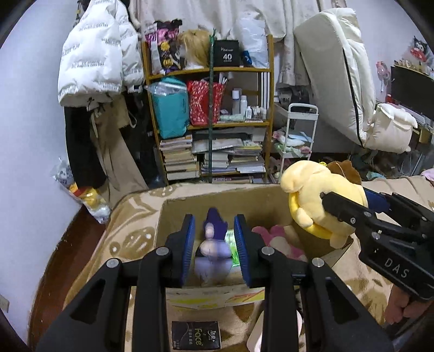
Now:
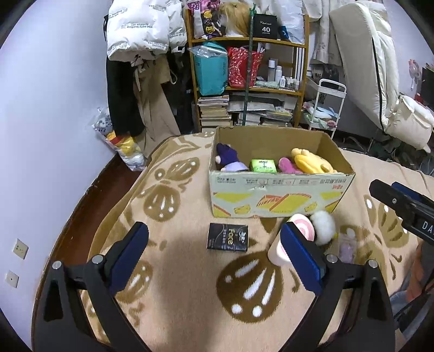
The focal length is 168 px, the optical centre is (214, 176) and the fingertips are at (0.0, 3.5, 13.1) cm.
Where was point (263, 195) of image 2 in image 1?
[231, 296]
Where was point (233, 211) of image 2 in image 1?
[197, 307]
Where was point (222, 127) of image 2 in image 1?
[170, 200]
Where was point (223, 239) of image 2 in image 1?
[190, 340]
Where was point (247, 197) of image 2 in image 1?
[211, 300]
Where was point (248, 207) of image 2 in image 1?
[215, 304]
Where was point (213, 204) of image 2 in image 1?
[172, 305]
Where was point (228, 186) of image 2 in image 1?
[183, 297]
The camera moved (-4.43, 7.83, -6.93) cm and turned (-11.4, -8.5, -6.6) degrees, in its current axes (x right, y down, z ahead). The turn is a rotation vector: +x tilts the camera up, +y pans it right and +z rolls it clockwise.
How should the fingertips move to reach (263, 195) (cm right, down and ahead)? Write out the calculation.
In image 1: (231, 296)
Lens distortion: too large to triangulate
Depth by eye ≈ 24.3 cm
Right of the camera ≈ 7.3 cm
Down from the camera ≈ 2.8 cm
Offset = (right, down, depth) - fingertips = (7.3, 2.8, 24.3) - (0.0, 3.5, 13.1) = (7.3, -0.7, 11.2) cm
Between the fingers? no
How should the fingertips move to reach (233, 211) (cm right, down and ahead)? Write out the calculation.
In image 1: (197, 307)
Lens distortion: too large to triangulate
Depth by eye ≈ 27.8 cm
Right of the camera = (x - centre x) * depth / focal length = (233 - 214) * 27.8 / 168 = 3.1 cm
Down from the camera = (y - centre y) * depth / focal length = (211 - 176) * 27.8 / 168 = 5.8 cm
Offset = (right, down, depth) - fingertips = (3.1, 5.8, 27.8) - (0.0, 3.5, 13.1) = (3.1, 2.3, 14.7) cm
Between the fingers? no
